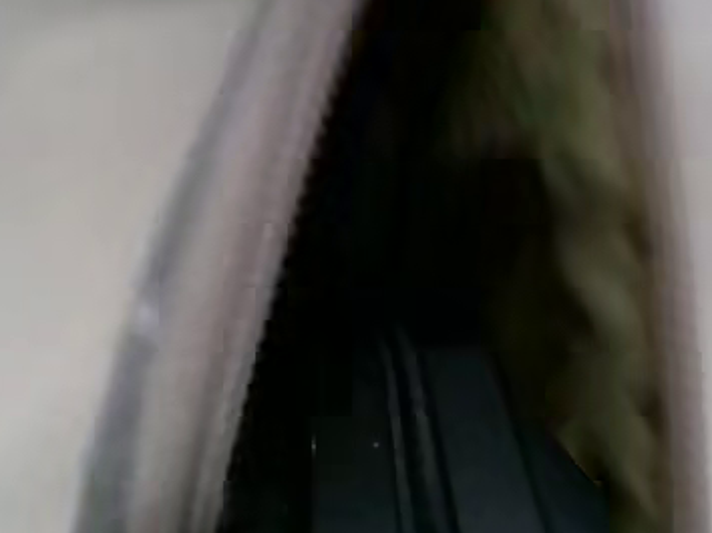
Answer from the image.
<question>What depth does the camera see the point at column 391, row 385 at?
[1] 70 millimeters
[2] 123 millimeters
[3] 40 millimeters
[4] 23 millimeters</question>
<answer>1</answer>
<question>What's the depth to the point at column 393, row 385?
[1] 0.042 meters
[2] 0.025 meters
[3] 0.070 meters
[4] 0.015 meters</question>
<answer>3</answer>
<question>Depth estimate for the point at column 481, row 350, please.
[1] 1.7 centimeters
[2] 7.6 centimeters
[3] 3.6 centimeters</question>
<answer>2</answer>
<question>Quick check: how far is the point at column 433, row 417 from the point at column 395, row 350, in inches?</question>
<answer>0.3 inches</answer>
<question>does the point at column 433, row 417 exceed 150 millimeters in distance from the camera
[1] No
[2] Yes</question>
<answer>1</answer>
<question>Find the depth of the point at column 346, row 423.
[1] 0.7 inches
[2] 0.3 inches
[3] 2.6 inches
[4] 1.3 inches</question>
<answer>3</answer>
